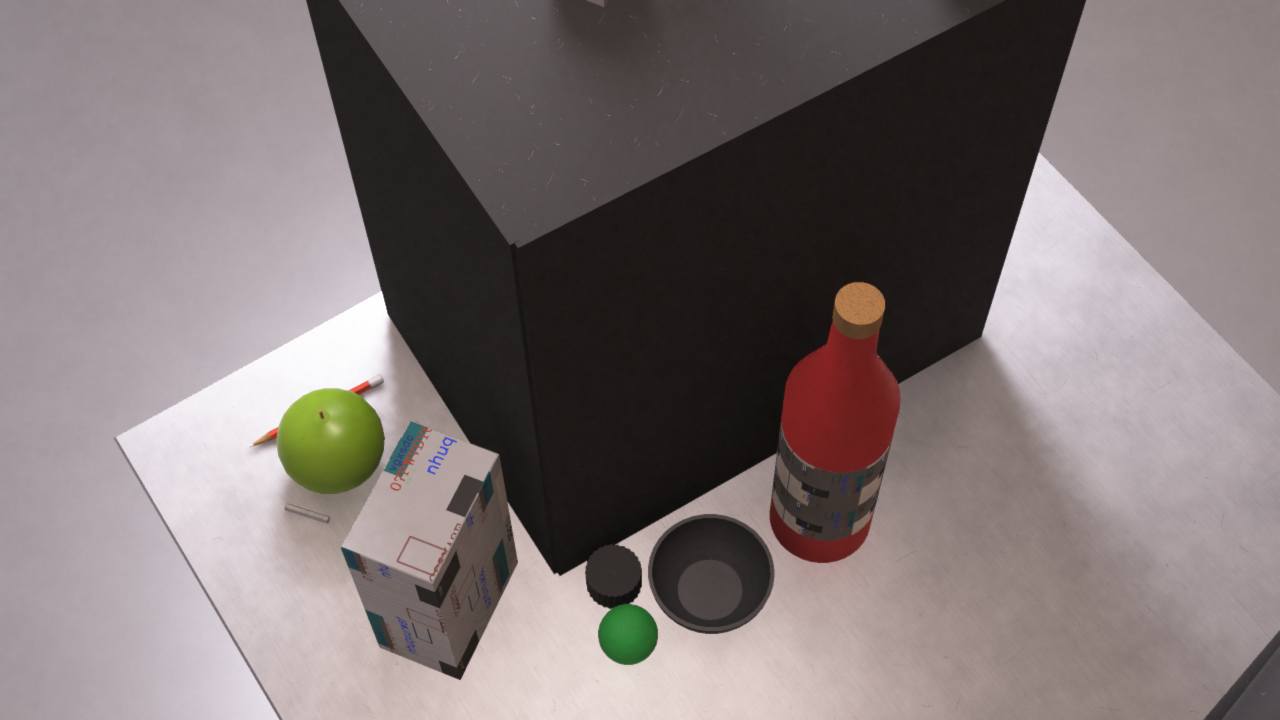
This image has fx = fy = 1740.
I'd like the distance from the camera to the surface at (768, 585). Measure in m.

1.24 m

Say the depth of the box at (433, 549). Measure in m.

1.10 m

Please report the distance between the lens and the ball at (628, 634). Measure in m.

1.21 m

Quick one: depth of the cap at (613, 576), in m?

1.25 m

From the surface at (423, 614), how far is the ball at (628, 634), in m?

0.15 m

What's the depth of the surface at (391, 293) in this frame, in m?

1.33 m

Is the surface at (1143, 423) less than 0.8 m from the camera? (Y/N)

N

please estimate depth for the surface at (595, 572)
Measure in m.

1.25 m

